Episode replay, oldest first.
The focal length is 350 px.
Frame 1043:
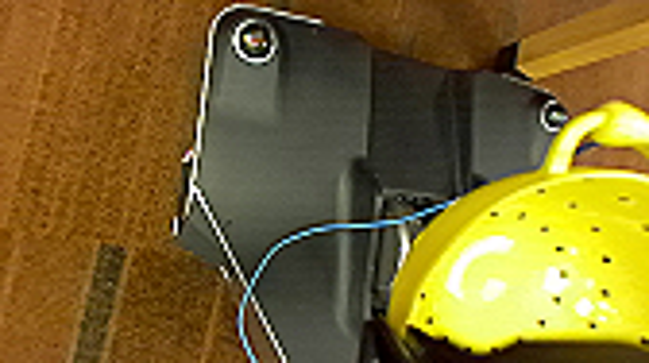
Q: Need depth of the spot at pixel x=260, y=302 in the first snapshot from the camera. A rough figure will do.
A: 421mm.
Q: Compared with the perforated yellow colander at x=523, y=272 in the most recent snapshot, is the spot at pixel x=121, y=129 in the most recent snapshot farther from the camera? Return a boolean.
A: True
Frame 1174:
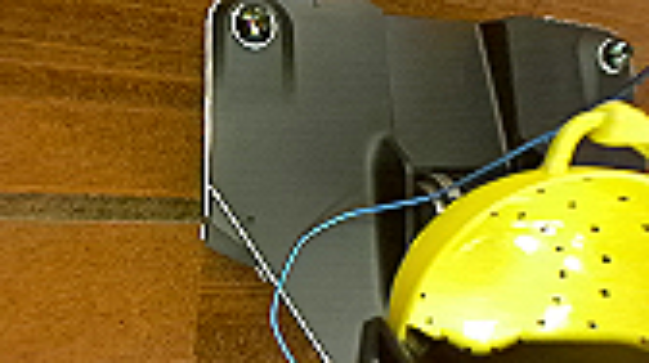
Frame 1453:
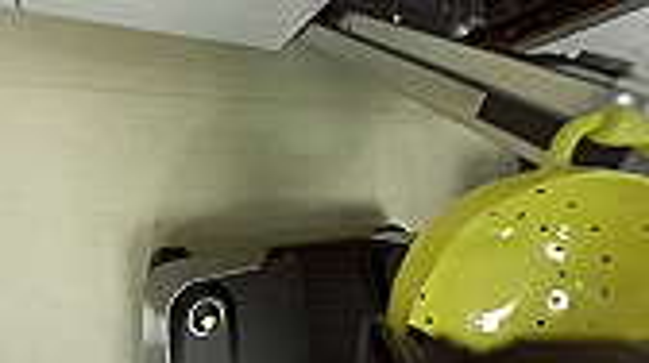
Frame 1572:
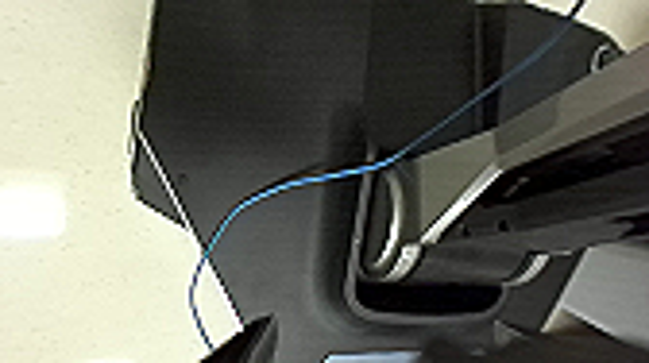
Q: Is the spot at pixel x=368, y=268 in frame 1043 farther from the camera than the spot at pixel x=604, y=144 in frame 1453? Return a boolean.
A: True
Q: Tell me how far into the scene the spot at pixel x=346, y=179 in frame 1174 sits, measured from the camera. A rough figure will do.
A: 427mm.
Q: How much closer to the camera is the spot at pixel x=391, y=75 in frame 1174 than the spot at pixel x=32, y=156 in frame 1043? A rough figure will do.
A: 119mm.
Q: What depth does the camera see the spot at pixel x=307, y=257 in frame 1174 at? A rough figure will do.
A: 412mm.
